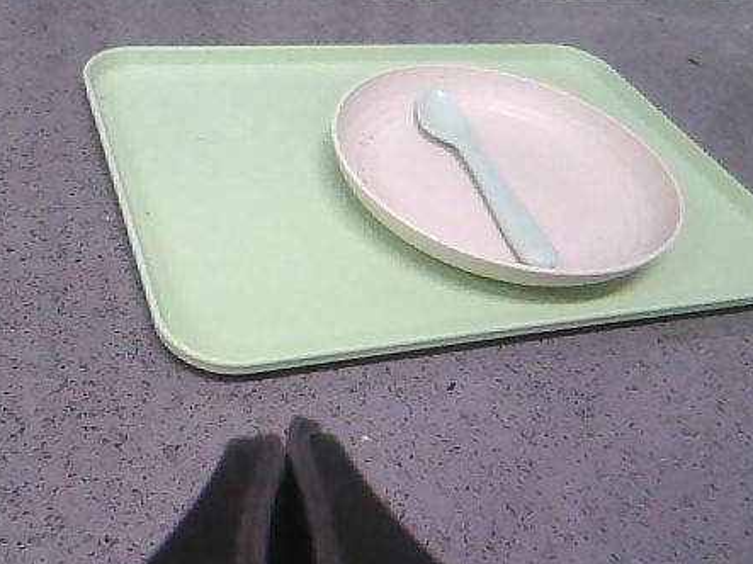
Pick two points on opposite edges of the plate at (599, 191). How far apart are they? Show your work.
Actual size ≈ 19.3 cm
Edge pixels: (334, 119), (677, 234)
Size in the image = √((677 − 334)² + (234 − 119)²) = 362 px
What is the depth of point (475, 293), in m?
0.419
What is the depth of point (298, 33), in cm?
60.3
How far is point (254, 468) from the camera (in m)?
0.107
